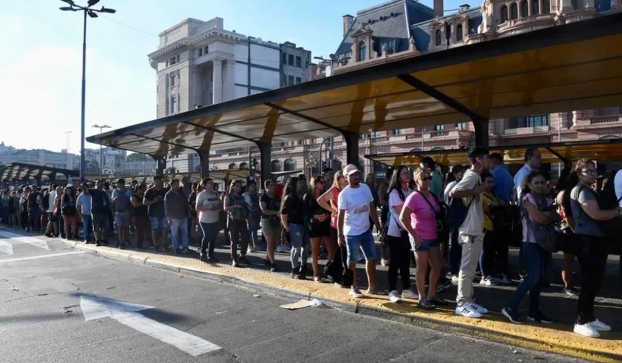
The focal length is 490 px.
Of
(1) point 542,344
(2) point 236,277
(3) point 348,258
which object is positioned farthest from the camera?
(2) point 236,277

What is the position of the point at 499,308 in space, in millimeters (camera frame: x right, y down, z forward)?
(2316, 1562, 6020)

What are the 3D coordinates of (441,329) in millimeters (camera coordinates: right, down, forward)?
(1461, 1665, 5496)

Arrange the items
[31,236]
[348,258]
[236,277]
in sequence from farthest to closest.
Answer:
[31,236] > [236,277] > [348,258]

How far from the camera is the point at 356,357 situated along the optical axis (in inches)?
186

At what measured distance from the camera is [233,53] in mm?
71688

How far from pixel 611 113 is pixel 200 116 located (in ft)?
123

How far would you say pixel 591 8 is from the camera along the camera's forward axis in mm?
37000

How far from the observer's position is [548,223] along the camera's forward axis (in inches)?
203

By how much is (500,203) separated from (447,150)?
8044 millimetres

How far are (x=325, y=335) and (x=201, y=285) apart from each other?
3640 millimetres

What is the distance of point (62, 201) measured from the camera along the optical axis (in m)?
15.4

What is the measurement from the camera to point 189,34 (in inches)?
2859

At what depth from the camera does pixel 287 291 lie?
742 centimetres

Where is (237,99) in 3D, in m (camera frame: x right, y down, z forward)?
(-1.54, -1.71, 10.21)

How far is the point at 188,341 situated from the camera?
5.35 metres

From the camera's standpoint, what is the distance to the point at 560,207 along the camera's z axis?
5.43 metres

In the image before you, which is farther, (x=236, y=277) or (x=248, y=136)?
(x=248, y=136)

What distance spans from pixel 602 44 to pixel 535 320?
336cm

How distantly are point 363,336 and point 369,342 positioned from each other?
0.20 meters

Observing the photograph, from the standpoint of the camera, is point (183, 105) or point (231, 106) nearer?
point (231, 106)

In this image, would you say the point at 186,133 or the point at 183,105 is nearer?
the point at 186,133

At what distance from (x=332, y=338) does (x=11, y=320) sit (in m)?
4.32
